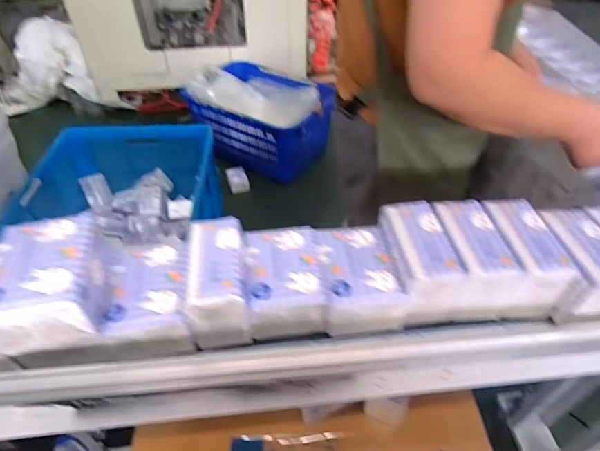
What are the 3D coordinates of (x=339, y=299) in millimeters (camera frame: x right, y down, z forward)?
(42, 80, 423)

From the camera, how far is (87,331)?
1.241 feet

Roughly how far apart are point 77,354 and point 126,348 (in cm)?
4.7

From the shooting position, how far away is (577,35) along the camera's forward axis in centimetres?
92.7

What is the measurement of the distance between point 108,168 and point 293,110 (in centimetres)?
100.7

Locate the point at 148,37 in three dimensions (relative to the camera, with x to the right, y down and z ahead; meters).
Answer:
(-0.979, -1.221, 2.557)

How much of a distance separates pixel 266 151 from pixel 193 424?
1414 millimetres

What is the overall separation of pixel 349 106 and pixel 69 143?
1.218 meters

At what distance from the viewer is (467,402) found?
733 millimetres

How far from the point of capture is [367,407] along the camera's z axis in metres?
0.730

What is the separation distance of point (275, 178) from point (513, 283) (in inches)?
67.73

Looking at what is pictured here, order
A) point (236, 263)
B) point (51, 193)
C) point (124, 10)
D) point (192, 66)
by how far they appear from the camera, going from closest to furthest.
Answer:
point (236, 263)
point (51, 193)
point (124, 10)
point (192, 66)

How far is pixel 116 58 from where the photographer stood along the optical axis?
2149mm

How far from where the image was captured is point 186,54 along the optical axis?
2.182 meters

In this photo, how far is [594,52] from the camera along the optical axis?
88.1cm

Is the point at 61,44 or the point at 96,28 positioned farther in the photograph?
the point at 61,44

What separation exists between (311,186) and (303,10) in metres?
0.938

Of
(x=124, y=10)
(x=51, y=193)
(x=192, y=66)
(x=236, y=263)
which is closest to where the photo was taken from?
(x=236, y=263)

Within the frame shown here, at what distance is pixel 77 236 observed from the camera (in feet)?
1.306

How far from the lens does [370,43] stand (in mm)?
632

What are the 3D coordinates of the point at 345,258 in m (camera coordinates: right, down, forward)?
(0.053, 0.039, 0.466)

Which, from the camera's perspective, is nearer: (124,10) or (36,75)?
(124,10)

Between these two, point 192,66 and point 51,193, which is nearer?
point 51,193
